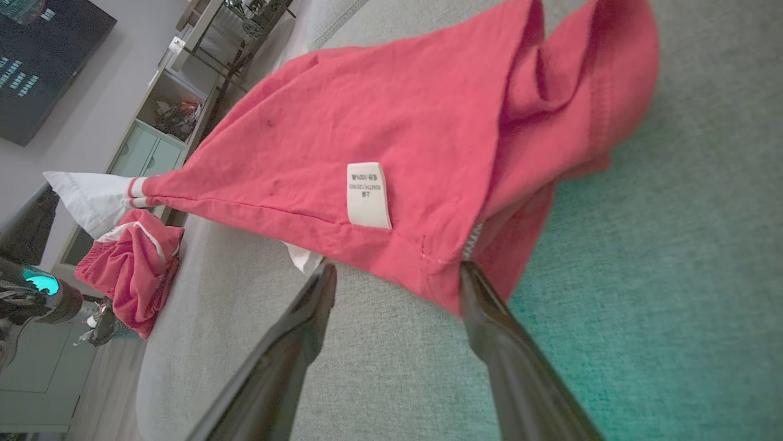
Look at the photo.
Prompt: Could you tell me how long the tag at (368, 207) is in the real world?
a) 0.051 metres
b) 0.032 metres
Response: b) 0.032 metres

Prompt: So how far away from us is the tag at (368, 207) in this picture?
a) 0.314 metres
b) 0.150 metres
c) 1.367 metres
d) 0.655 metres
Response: b) 0.150 metres

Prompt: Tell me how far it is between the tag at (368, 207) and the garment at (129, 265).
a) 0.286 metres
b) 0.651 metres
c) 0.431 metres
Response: c) 0.431 metres

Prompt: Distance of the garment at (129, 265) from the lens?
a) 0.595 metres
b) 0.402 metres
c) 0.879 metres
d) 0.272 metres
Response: b) 0.402 metres

